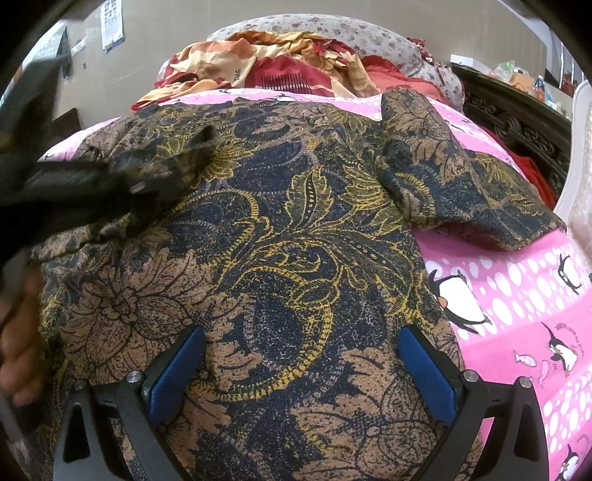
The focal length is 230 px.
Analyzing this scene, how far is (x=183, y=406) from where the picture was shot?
0.077 m

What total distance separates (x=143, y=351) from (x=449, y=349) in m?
0.154

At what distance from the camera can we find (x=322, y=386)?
87mm

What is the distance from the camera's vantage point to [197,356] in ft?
0.293

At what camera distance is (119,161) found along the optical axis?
18.2 cm

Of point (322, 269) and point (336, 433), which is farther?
point (322, 269)

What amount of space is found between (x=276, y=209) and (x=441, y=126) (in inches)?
5.80

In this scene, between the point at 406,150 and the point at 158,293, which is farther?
the point at 406,150

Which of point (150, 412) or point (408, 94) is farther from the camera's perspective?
point (408, 94)

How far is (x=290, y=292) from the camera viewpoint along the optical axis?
115 mm

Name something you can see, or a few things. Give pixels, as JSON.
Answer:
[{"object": "pink penguin-print sheet", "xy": [525, 296]}, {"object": "flowered pillow", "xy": [370, 41]}]

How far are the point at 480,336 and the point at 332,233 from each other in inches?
4.48

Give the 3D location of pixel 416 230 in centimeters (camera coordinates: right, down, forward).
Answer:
(8.0, -2.0, 13.9)

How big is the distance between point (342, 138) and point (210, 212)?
0.130m

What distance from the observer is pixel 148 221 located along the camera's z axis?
0.140 m

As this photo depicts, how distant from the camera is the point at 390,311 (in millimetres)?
107

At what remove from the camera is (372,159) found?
16.3cm

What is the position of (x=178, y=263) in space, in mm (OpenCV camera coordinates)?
(-72, 2, 124)
